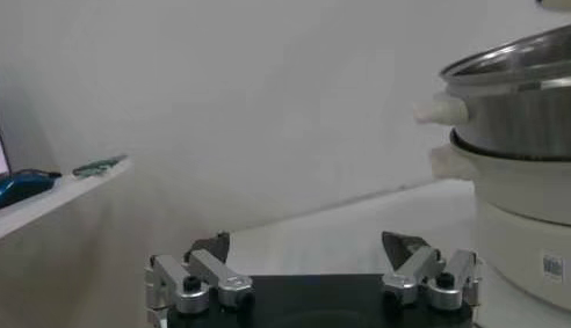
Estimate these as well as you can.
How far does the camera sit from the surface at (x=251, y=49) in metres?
0.693 meters

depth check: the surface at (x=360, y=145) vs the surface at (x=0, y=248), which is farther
The surface at (x=0, y=248)

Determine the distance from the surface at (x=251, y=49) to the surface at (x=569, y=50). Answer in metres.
0.475 meters

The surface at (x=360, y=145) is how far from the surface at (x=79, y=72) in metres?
0.573 meters

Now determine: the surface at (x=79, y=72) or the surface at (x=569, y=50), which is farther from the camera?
The surface at (x=79, y=72)

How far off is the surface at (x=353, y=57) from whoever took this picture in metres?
0.670 meters

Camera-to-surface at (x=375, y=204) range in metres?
0.687 meters

